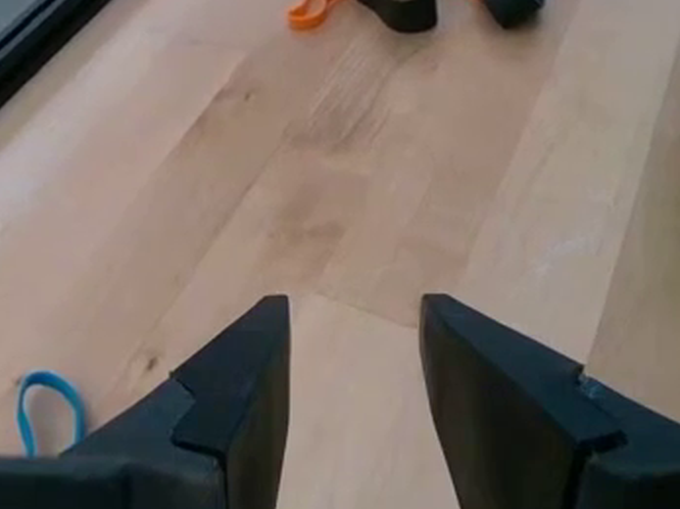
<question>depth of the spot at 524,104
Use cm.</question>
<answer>Approx. 27.1 cm.</answer>
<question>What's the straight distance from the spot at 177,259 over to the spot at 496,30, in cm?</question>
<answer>Approx. 18.3 cm.</answer>
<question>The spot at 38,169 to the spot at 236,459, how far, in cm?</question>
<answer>Approx. 26.9 cm.</answer>
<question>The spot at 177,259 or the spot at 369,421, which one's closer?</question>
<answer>The spot at 369,421.</answer>
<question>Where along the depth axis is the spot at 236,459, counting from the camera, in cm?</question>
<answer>Approx. 6.3 cm.</answer>
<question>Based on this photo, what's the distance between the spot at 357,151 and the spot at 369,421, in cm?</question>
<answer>Approx. 11.6 cm.</answer>
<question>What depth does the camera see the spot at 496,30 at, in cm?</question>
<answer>Approx. 30.0 cm.</answer>
